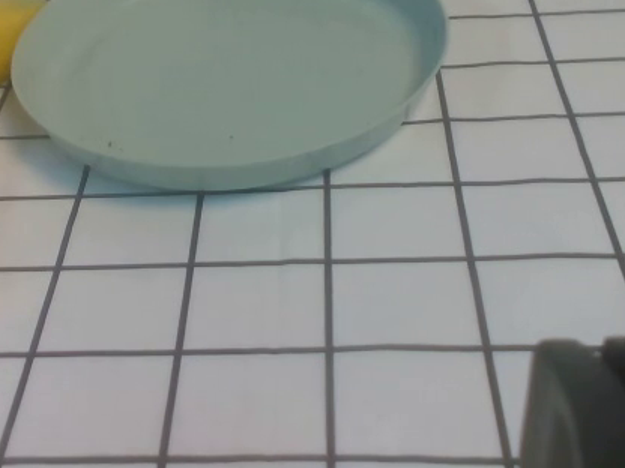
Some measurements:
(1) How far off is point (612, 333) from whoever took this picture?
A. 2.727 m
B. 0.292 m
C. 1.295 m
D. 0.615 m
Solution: B
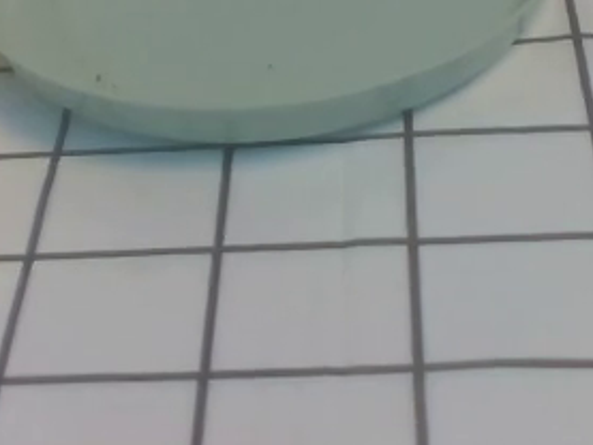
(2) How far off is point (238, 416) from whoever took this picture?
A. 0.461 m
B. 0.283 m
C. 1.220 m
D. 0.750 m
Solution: B
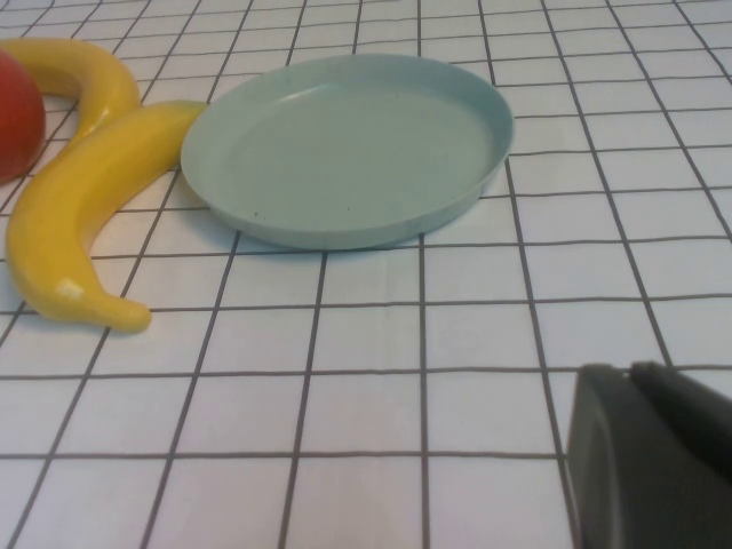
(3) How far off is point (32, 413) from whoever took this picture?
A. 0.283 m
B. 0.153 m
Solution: A
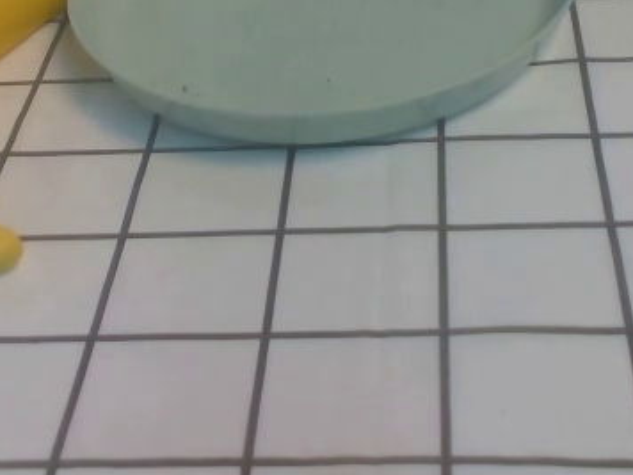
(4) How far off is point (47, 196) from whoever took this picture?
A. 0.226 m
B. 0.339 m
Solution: B
